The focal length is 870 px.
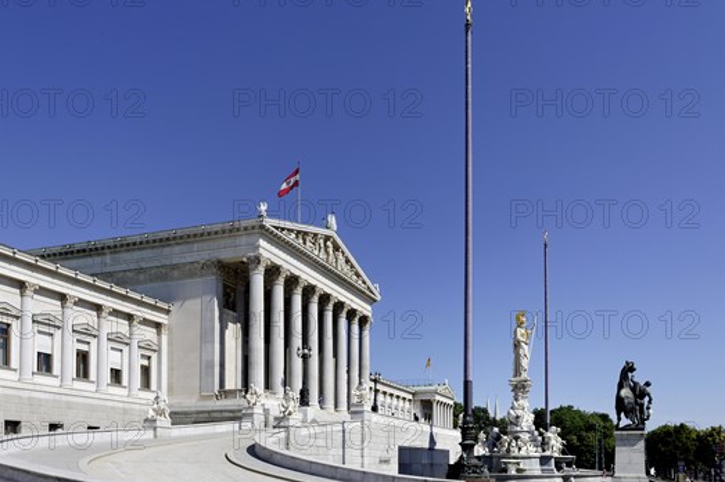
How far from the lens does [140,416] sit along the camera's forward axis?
5860 centimetres

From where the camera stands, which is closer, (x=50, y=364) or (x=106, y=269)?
(x=50, y=364)

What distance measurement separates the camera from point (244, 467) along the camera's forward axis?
2749cm

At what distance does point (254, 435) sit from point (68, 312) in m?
19.4

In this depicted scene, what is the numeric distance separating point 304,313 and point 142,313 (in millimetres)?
18101

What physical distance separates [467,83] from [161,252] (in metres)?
39.0

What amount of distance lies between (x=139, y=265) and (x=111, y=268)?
2.22m

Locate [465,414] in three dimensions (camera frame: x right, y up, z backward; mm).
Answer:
(3404, -5775, -28721)

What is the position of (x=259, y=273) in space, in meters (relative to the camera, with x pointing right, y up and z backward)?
(-7.46, -2.37, -63.19)

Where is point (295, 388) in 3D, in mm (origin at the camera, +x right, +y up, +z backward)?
(-5219, -11578, -67967)

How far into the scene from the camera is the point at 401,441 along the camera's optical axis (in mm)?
50909

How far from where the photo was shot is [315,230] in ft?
246

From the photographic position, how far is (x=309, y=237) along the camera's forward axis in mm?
74231

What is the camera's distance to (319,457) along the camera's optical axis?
4052cm

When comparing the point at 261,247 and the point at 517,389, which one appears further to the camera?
the point at 261,247

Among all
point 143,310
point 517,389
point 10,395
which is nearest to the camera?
point 517,389

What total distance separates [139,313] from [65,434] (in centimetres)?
2798

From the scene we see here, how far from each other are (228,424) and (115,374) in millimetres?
17299

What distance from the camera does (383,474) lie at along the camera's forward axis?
899 inches

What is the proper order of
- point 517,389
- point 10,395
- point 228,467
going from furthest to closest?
point 10,395, point 517,389, point 228,467

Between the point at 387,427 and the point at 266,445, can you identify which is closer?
the point at 266,445

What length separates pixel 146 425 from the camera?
3904 cm

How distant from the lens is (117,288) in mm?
57740
